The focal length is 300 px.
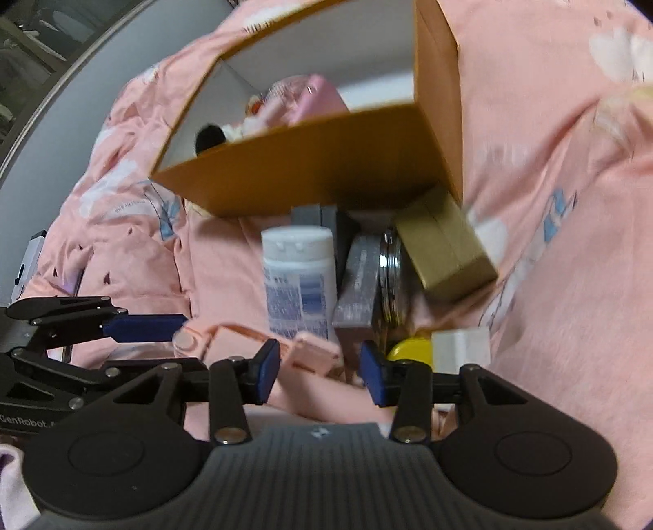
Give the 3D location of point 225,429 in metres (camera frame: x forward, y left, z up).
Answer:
(0.057, 0.020, -0.034)

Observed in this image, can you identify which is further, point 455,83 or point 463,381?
point 455,83

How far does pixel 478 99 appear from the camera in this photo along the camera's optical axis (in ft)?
0.694

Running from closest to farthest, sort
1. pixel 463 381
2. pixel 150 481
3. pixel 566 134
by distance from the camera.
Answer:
pixel 150 481 → pixel 463 381 → pixel 566 134

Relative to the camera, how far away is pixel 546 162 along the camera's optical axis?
0.562ft

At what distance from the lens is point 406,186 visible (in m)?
0.201

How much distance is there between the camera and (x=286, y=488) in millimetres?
42

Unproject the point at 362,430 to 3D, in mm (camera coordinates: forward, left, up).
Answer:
(58, -9, -33)

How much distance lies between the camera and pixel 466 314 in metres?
0.194

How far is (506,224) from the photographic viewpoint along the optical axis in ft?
0.624

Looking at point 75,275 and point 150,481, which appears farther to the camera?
point 75,275

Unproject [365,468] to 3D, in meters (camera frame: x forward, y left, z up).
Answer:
(0.047, -0.008, -0.035)

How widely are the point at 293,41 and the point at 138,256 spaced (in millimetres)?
318

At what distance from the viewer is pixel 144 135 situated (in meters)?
0.458

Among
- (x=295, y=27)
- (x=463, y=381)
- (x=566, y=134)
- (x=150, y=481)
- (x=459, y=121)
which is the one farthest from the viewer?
(x=295, y=27)

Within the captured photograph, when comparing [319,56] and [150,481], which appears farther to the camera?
[319,56]

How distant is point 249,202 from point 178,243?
12.8 cm

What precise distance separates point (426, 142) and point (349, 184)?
78mm

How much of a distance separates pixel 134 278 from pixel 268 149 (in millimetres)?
214

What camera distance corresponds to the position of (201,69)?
0.460 m

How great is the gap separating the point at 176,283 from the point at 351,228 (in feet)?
0.718

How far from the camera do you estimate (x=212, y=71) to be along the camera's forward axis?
32.7 centimetres

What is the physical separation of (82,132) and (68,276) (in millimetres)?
1230
